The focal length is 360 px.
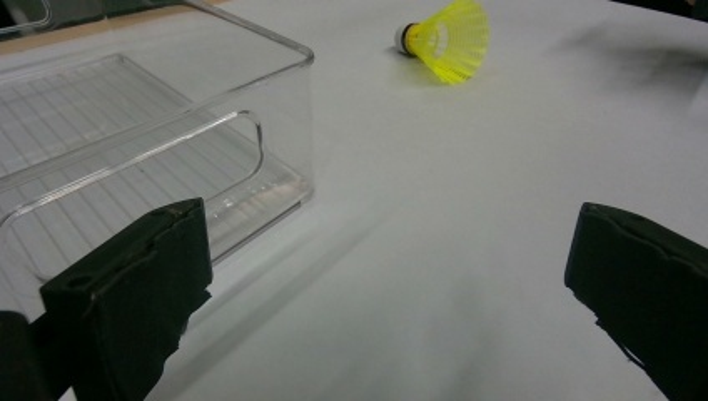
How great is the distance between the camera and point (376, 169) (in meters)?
0.219

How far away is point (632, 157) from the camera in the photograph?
9.66 inches

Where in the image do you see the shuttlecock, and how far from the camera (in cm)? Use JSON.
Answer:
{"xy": [448, 40], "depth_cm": 30.1}

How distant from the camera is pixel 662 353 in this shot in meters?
0.067

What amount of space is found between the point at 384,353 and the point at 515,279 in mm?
73

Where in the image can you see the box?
(151, 142)

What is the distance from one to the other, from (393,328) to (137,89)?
25.4 centimetres

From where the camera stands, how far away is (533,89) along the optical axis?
30.5 cm

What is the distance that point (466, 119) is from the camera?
26.5cm

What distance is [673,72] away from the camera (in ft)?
1.129

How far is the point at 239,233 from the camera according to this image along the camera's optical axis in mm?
177

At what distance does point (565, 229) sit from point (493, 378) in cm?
9.8

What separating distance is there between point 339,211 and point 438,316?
0.073m

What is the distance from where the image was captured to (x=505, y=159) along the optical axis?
234 millimetres

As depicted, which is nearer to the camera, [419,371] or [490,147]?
[419,371]

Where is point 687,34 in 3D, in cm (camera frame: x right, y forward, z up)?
(38.4, 41.6, 19.2)

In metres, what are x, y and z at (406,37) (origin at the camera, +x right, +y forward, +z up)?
(0.046, 0.320, 0.144)

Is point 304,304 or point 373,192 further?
point 373,192

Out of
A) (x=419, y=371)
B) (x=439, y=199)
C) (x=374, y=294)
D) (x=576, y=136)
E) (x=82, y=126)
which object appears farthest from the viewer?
(x=576, y=136)
